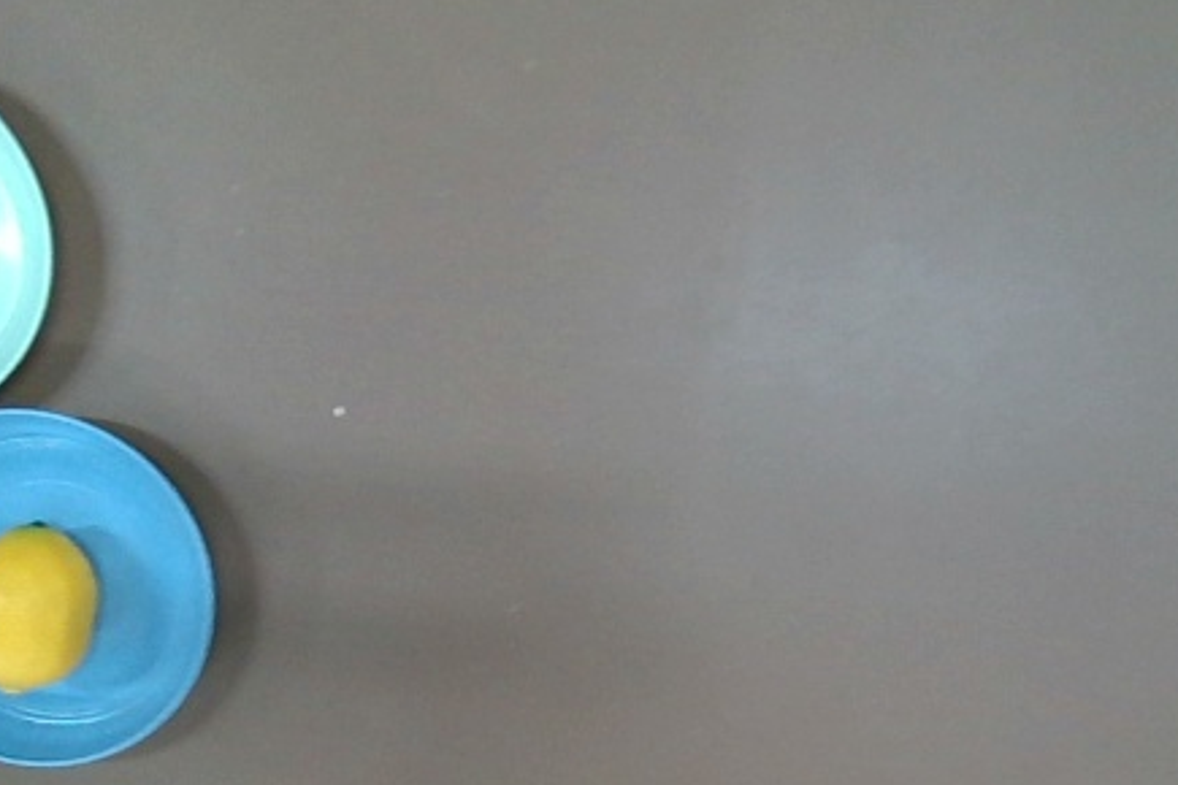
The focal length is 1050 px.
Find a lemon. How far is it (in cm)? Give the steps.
Location: (25, 602)
Endpoints: (13, 690), (40, 527)
Apparent size = √((40 - 13)² + (690 - 527)²) = 165 px
Real size ≈ 8.5 cm
Depth = focal length × real size / apparent size = 1050 × 8.5 / 165 = 54.1 cm
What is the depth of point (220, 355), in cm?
57.2
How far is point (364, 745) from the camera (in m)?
0.605
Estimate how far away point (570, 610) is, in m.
0.594
